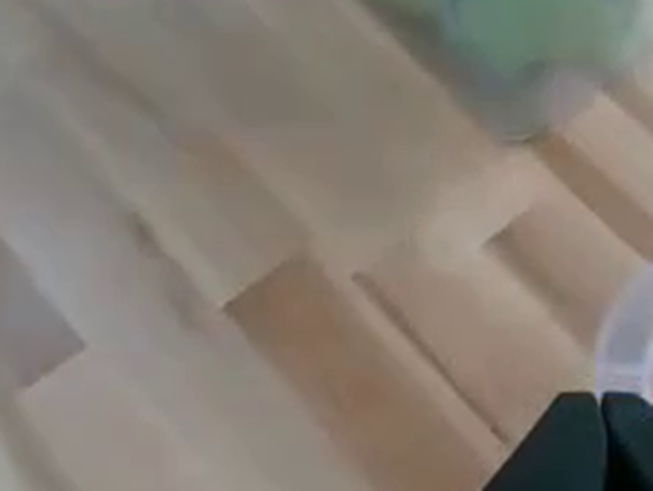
In this image, the depth of the spot at pixel (4,85) is roughly 41.6 centimetres.
The z-distance from the camera to the spot at pixel (65,53) is 42.1 centimetres.
From where the picture was taken, the spot at pixel (277,312) is about 36.1 centimetres away.
